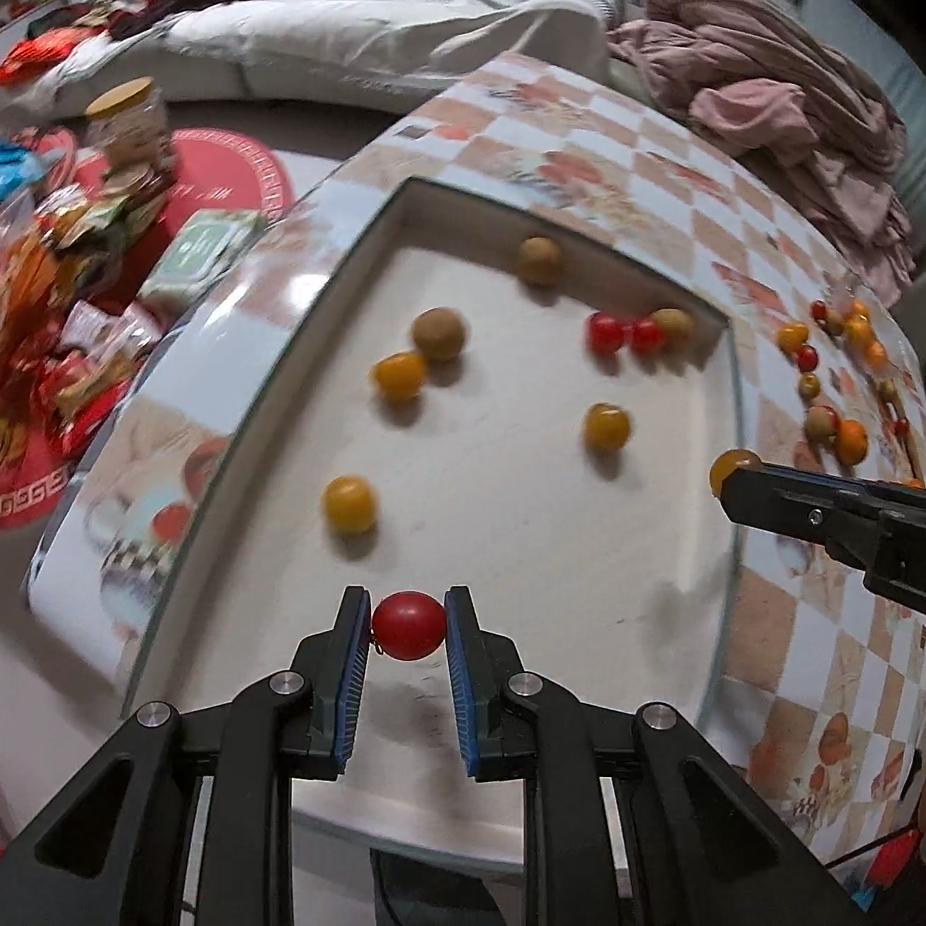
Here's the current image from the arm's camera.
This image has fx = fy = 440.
The breadth of the yellow-orange tomato located at x=401, y=374 is about 0.9 in.
Between the yellow-orange tomato located at x=401, y=374 and the red cherry tomato located at x=409, y=622, the object deeper in the scene is the yellow-orange tomato.
